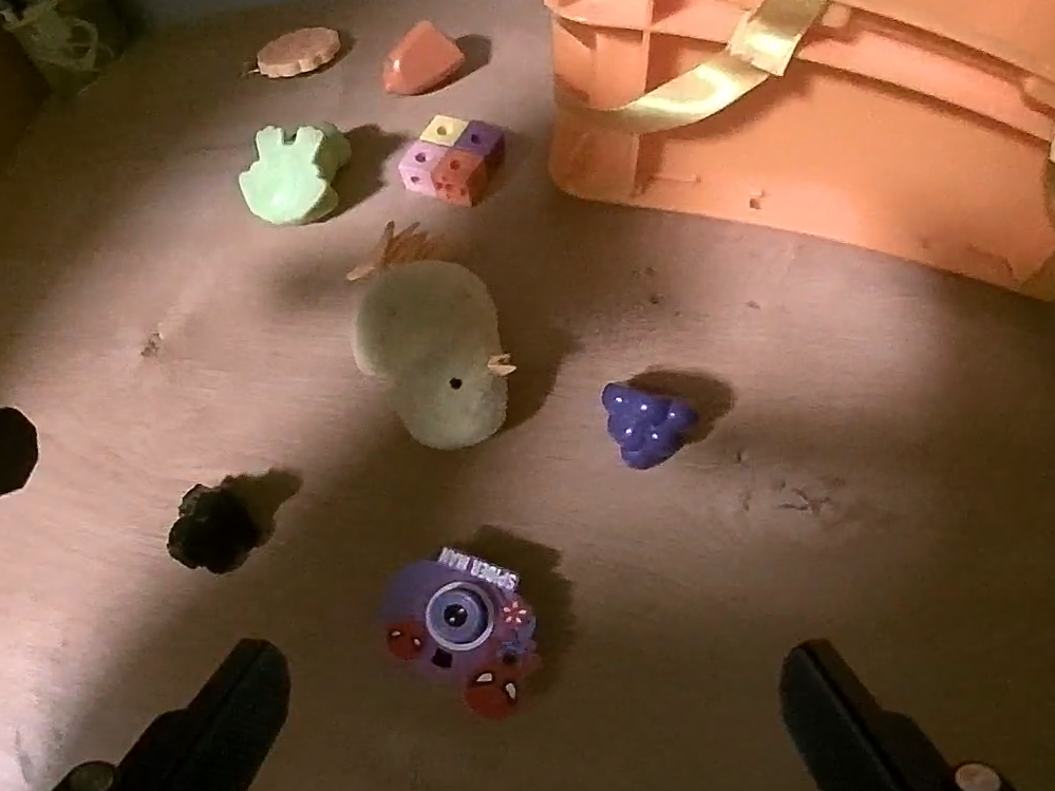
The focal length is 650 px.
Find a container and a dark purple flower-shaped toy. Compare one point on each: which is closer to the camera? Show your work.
Container: pixel (962, 109), depth ≈ 19.1 cm
Dark purple flower-shaped toy: pixel (651, 429), depth ≈ 24.8 cm
Depths: 19.1 < 24.8
Answer: container
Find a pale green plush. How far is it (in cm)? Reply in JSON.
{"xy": [287, 185], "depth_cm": 28.7}
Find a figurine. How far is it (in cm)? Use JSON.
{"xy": [428, 338], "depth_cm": 23.9}
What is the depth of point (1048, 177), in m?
0.202
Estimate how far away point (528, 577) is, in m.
0.252
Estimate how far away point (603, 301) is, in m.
0.290
